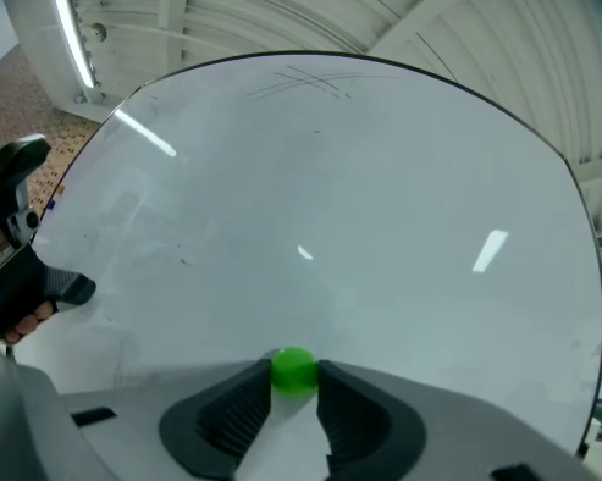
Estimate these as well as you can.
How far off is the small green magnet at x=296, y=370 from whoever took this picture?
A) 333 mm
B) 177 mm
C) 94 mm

C) 94 mm

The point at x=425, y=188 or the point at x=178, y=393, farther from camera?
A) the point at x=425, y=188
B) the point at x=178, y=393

A) the point at x=425, y=188

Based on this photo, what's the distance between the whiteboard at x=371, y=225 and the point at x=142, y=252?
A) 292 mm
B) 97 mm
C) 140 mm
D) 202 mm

D) 202 mm

